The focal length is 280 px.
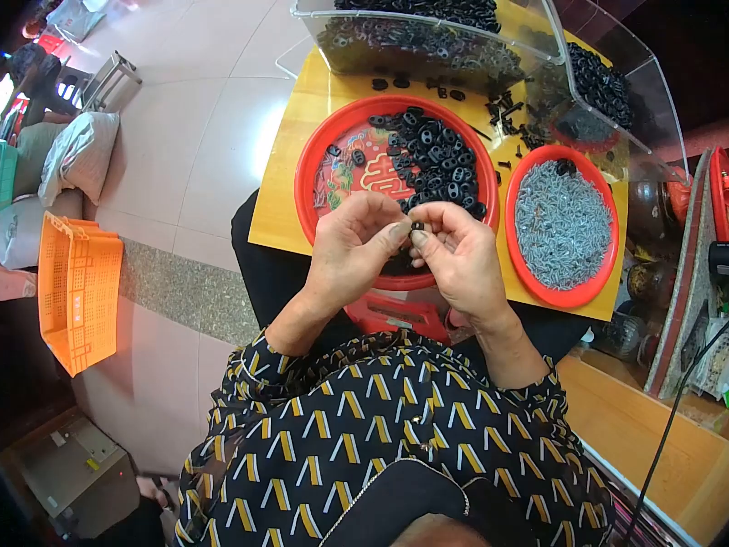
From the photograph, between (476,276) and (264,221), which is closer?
(476,276)

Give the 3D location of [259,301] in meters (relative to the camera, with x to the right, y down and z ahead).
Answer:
(-0.162, 0.044, 0.411)

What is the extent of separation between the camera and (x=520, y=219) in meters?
0.320

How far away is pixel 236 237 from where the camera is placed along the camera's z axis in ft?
1.290

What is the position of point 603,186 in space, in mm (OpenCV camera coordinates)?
(378, -139, 309)

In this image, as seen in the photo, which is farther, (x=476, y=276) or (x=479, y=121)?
(x=479, y=121)

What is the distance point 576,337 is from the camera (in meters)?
0.391

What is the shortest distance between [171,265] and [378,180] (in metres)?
0.935

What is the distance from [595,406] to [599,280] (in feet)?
1.302

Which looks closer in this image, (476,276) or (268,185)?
(476,276)

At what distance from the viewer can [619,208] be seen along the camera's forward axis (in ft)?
1.068

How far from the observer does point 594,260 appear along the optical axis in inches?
12.51

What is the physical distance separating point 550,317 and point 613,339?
704 millimetres

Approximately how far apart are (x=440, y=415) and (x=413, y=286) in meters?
0.148

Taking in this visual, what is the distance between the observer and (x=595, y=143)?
0.302m

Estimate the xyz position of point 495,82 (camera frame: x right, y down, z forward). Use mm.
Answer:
(190, -284, 310)

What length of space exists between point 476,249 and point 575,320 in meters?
0.340

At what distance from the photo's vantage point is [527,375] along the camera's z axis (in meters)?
0.259

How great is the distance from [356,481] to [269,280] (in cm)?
31.0

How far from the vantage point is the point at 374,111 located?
32.4cm

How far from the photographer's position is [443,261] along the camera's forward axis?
22.5 centimetres
